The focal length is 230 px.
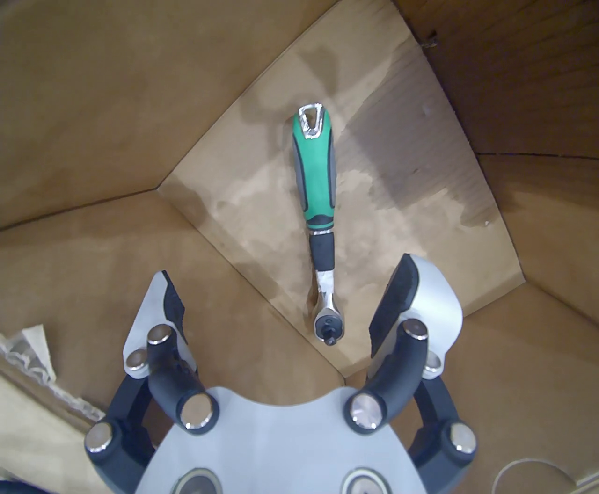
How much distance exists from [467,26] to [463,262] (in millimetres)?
181

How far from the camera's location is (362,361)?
0.856 feet

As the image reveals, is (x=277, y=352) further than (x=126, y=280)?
Yes

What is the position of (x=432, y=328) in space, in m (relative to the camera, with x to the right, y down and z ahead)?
(0.050, 0.028, 0.079)

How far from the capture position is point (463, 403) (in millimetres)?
176

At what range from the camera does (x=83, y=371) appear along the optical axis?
0.280 feet

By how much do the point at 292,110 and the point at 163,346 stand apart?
0.167 m

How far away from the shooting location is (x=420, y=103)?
0.156 m

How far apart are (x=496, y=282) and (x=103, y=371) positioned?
306 millimetres

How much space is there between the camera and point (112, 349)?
0.099m

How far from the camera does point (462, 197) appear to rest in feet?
0.596

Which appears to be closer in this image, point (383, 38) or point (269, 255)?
point (383, 38)

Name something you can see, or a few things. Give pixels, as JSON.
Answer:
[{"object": "pale crumpled sheet", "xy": [28, 347]}, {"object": "box", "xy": [92, 93]}]

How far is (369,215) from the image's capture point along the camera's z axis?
0.193m

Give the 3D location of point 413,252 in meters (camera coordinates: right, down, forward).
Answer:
(0.111, 0.004, 0.205)

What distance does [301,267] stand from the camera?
215 mm

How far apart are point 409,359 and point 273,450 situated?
1.75 inches
